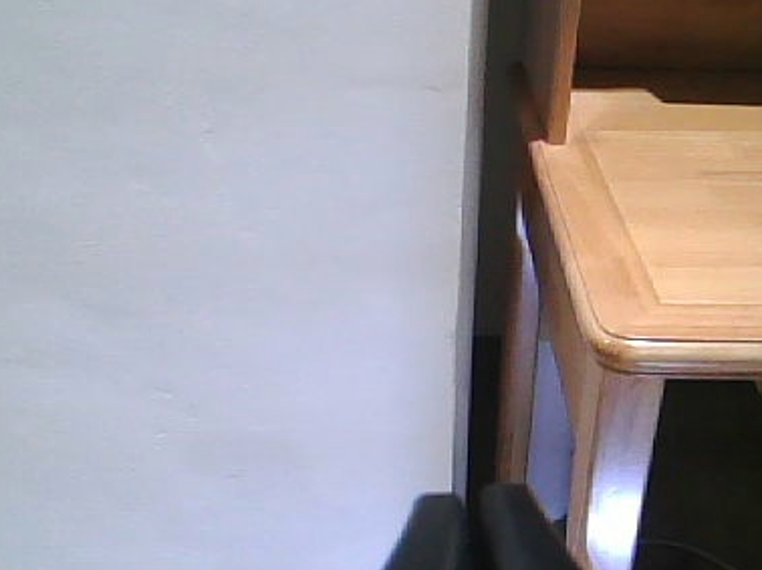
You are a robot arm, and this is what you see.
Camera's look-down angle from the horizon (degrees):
29°
